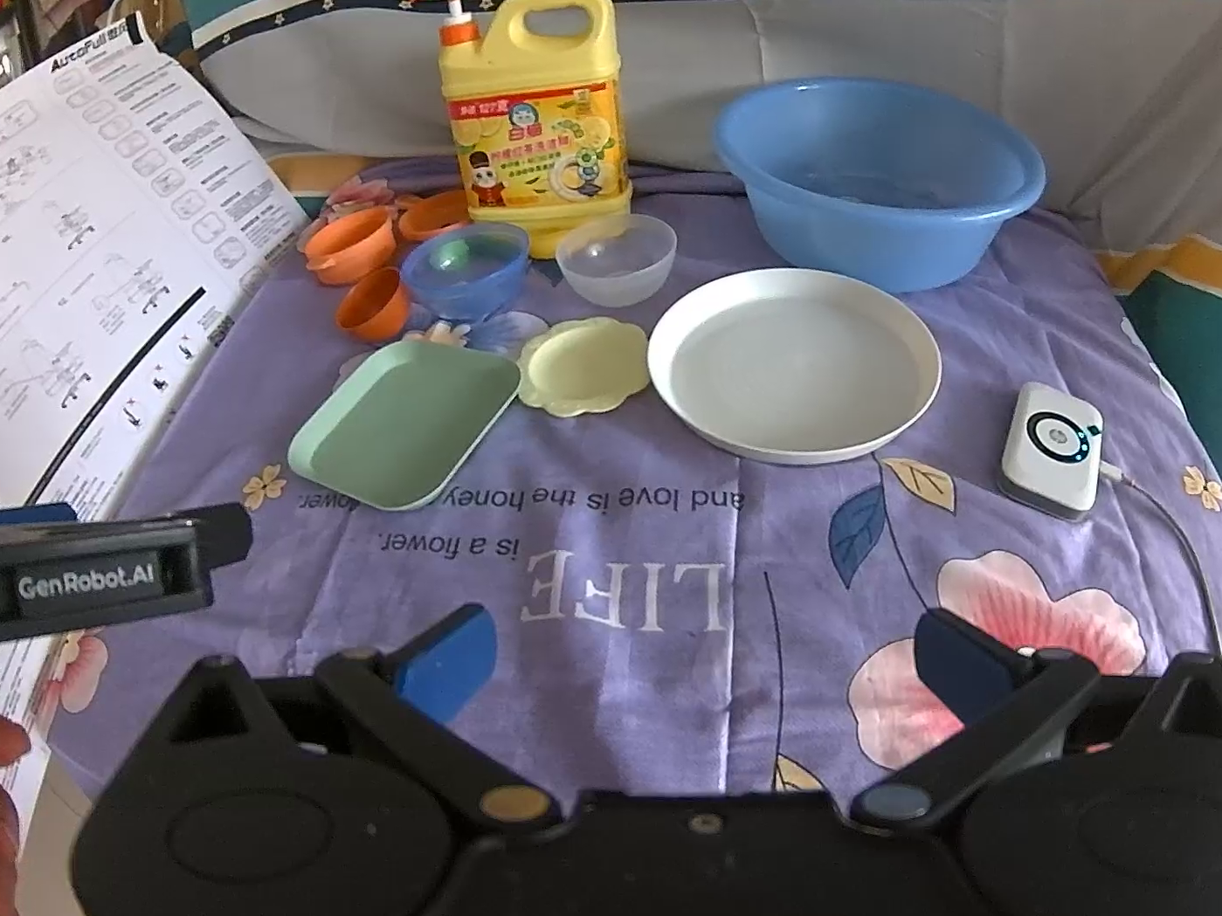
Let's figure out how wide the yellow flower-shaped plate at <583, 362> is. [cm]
8.7

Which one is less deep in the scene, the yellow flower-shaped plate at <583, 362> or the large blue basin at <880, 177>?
yellow flower-shaped plate

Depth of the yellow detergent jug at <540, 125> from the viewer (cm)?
47.1

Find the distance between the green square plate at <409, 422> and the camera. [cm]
41.1

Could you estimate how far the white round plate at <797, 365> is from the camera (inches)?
16.9

